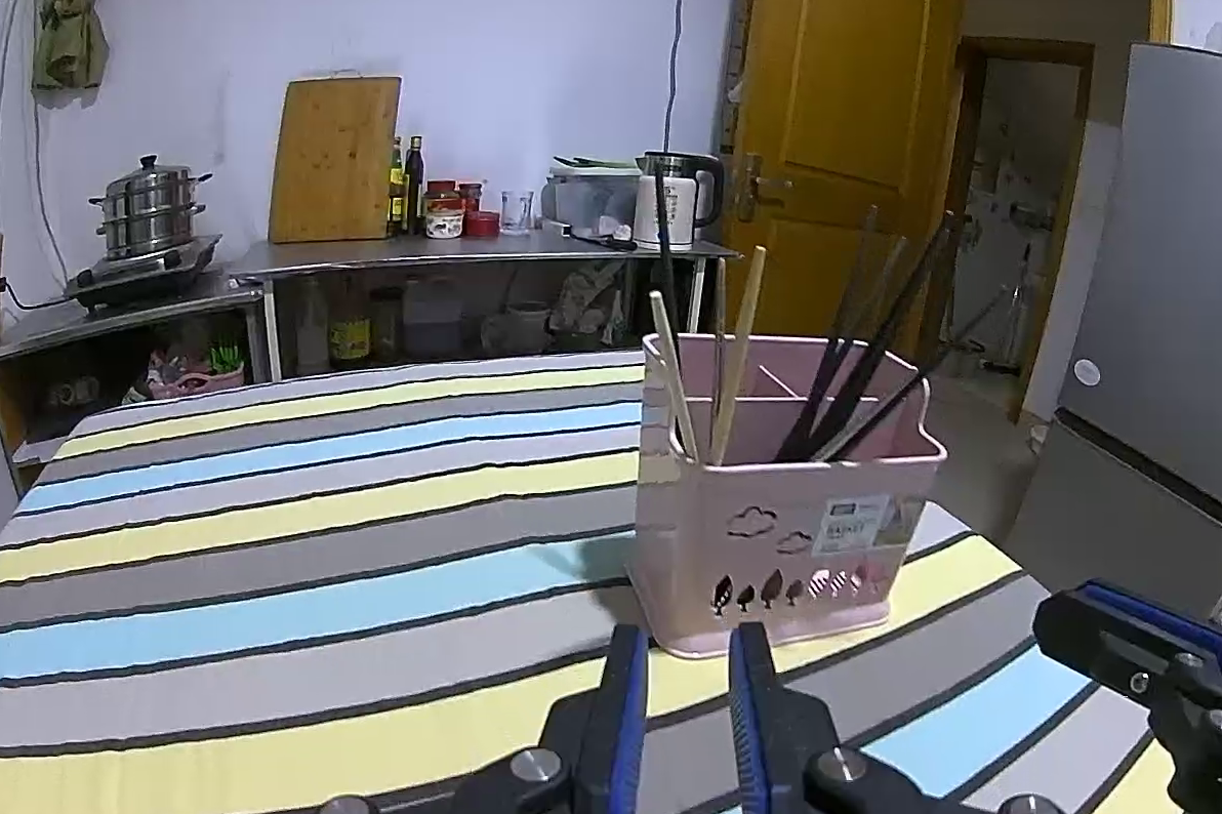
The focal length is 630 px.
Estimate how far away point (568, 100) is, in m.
1.498
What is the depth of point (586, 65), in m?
1.469
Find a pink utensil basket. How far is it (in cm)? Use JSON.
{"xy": [798, 551], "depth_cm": 30.5}
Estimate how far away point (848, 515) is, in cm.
30.3
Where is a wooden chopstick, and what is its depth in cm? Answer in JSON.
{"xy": [679, 389], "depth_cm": 28.6}
